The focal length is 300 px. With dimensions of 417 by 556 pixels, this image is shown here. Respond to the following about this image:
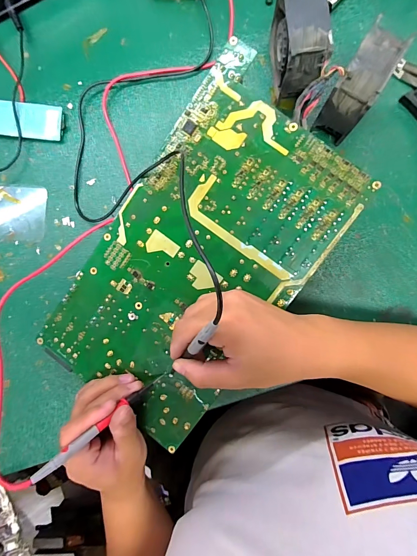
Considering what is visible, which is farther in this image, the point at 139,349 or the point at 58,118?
the point at 58,118

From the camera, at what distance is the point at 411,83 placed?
13.31 inches

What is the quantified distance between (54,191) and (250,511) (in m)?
0.398

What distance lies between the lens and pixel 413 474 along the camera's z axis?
229 mm

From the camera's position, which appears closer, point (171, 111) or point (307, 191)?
point (307, 191)

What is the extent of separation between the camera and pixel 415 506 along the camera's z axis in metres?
0.206

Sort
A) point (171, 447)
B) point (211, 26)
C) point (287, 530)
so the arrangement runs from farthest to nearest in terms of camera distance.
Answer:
point (211, 26) > point (171, 447) > point (287, 530)

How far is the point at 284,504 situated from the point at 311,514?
2.7 cm

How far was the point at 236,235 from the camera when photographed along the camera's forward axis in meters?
0.299

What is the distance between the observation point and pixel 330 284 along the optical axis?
345 millimetres

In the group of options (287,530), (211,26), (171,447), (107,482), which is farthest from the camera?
(211,26)

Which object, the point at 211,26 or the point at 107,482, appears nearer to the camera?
the point at 107,482

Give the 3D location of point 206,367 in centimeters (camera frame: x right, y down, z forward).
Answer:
(-0.2, 7.5, 24.8)

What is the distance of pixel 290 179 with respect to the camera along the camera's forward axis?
288mm

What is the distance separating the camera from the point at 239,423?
40.8 cm

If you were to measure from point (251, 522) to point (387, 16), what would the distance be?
0.554m

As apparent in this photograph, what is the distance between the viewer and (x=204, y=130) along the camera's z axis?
29.4 cm

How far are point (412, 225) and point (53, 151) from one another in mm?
431

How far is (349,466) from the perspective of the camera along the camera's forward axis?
25.5 cm

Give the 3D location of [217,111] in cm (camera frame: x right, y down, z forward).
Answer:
(0.8, -16.2, 29.1)

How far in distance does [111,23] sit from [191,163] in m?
0.228

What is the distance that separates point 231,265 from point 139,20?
1.058 ft

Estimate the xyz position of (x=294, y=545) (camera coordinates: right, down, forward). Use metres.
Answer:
(0.066, 0.204, 0.227)
